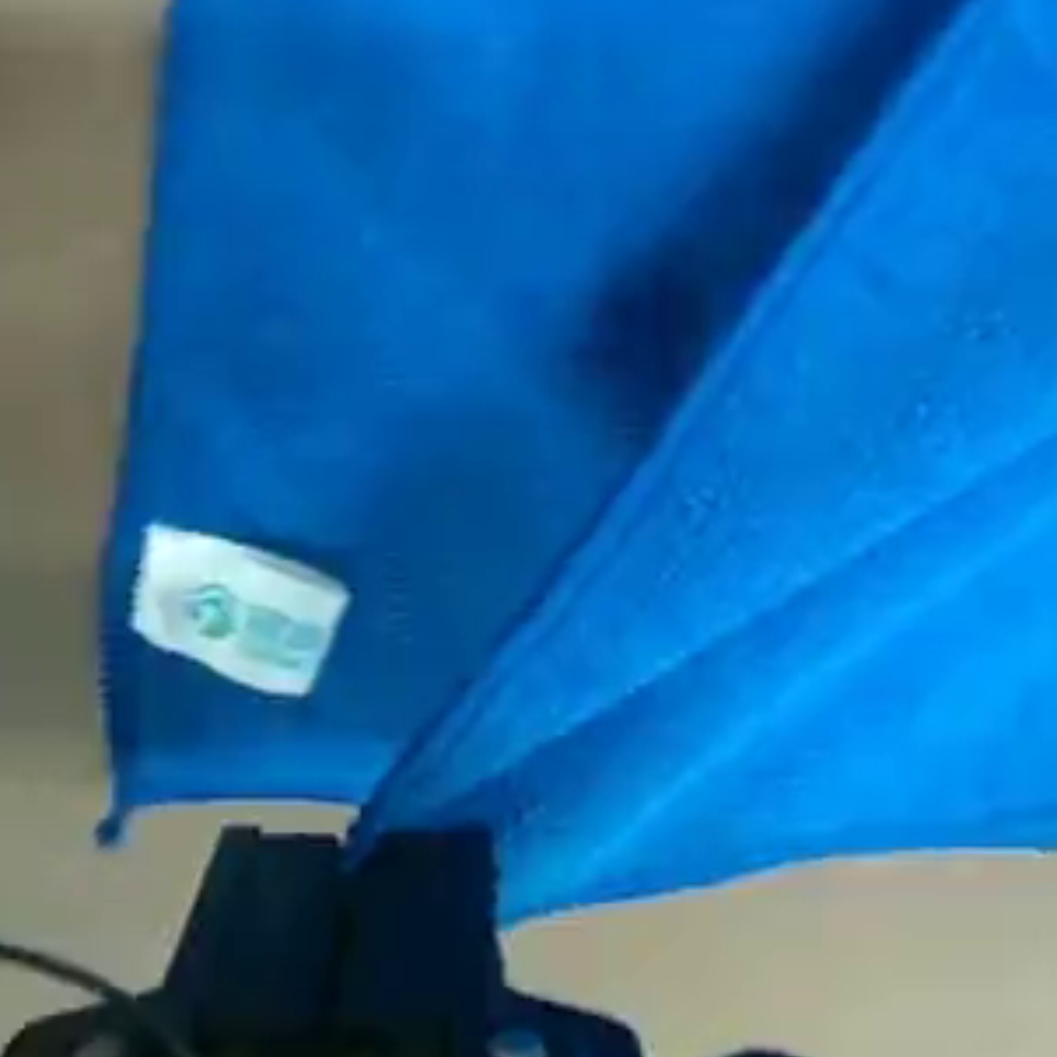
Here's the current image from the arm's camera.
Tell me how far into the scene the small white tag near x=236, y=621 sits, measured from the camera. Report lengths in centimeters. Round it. 23 cm or so.
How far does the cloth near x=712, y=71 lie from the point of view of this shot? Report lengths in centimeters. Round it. I'd say 20 cm.
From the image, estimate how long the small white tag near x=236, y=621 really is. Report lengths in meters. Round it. My estimate is 0.03 m.
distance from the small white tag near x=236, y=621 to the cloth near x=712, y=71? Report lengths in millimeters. Roughly 115 mm in a straight line.
